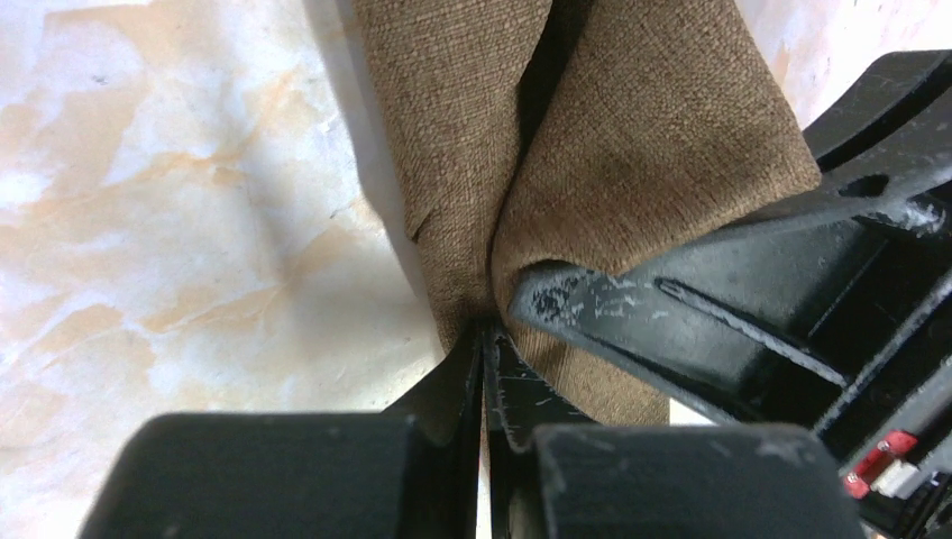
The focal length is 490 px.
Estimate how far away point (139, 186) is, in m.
0.095
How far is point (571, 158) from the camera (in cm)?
11.3
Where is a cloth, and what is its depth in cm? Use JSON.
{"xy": [593, 134], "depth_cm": 10.9}
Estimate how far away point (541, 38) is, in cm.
12.2
